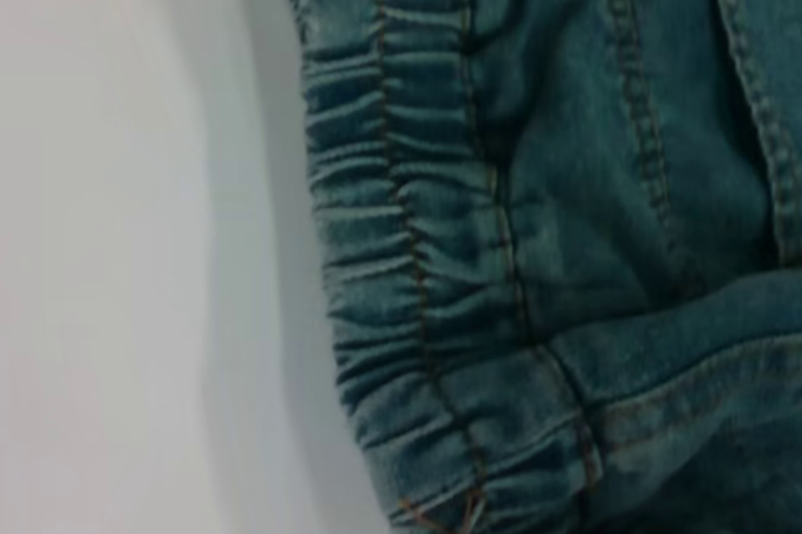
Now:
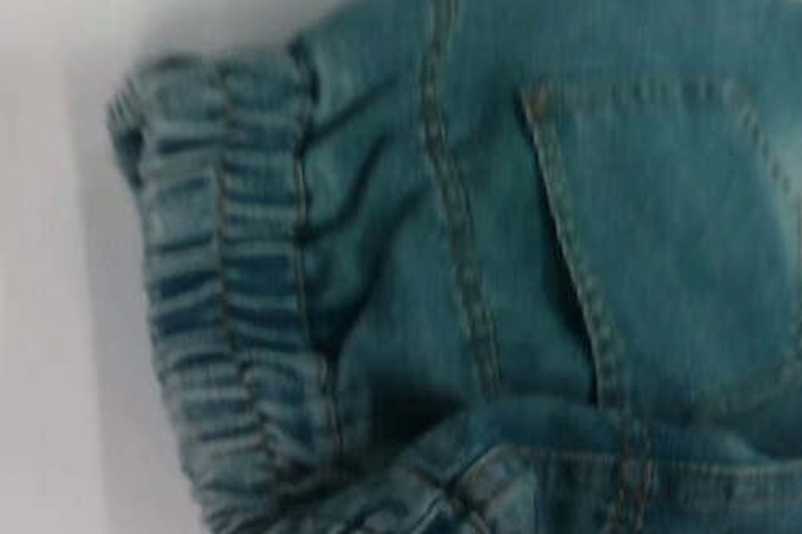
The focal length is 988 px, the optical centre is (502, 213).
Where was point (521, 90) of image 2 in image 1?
out of view
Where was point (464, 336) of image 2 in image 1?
[633, 149]
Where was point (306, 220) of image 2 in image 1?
[471, 27]
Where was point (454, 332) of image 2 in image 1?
[624, 147]
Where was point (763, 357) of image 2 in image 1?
out of view
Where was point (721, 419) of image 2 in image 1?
out of view
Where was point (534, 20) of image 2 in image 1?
out of view
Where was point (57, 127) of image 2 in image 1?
out of view
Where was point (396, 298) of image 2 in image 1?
[563, 107]
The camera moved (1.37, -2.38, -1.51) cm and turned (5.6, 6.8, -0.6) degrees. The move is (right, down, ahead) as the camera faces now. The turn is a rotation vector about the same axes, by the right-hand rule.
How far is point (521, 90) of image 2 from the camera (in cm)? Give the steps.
Same point in image 1: out of view, so can't triangulate
Estimated depth ≈ 30.7 cm
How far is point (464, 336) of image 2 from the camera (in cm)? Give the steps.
Same point in image 1: (633, 149)
Lens distortion: small
Without the rotation = (633, 149) rotated by (-5.6, -6.8, 0.6) degrees = (515, 247)
Disparity in y = 247 - 336 = -89 px
Pixels from centre = 247 - 213 = 34 px
Depth = (focal length × move down - pixels from centre × move ahead) / disparity = (988 × (-2.38) - 34 × (-1.51)) / (-89) = (-2351.44 - (-51.34)) / (-89) = -2300.1 / (-89) = 25.8 cm
